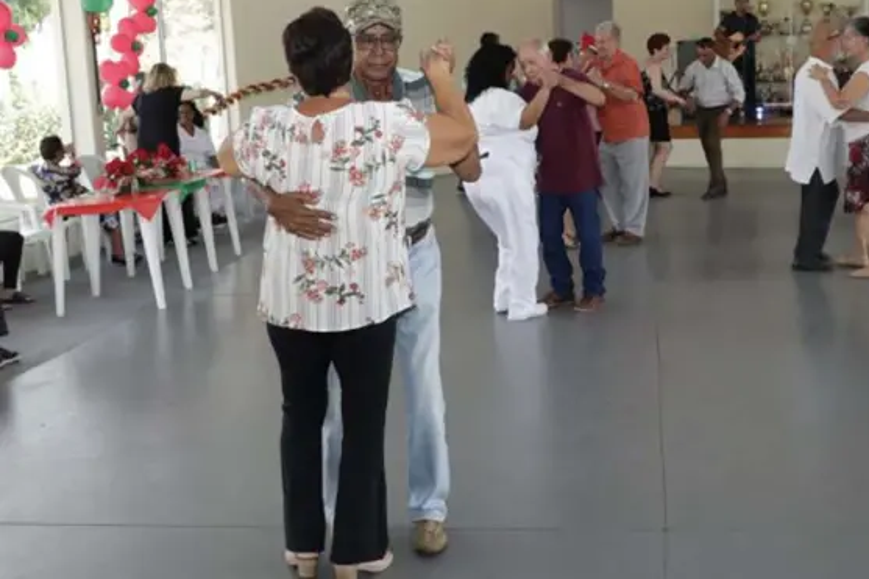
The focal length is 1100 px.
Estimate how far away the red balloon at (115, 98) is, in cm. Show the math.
Opposite edges: (101, 97), (134, 97)
True span ≈ 25.7 cm
Apparent span = 134 − 101 = 33 px
Distance = focal length × true span ÷ apparent span = 1100 × 25.7 ÷ 33 = 856.7 cm
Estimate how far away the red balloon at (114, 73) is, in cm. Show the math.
Opposite edges: (99, 72), (129, 72)
True span ≈ 23.6 cm
Apparent span = 129 − 99 = 30 px
Distance = focal length × true span ÷ apparent span = 1100 × 23.6 ÷ 30 = 865.3 cm
